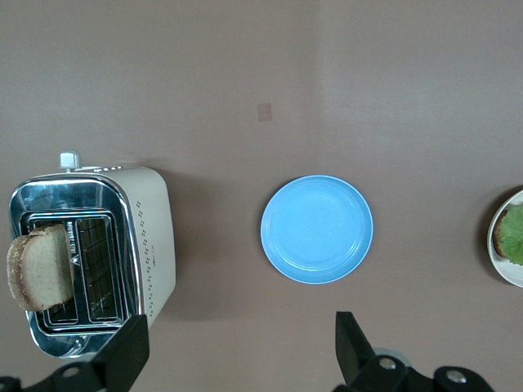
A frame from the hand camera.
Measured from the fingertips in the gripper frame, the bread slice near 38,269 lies 25.7 cm to the left, 3.9 cm down and 20.4 cm forward.
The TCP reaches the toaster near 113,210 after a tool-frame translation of 17.5 cm to the left, 2.9 cm up and 22.5 cm forward.
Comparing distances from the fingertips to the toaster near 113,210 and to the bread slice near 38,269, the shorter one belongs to the toaster.
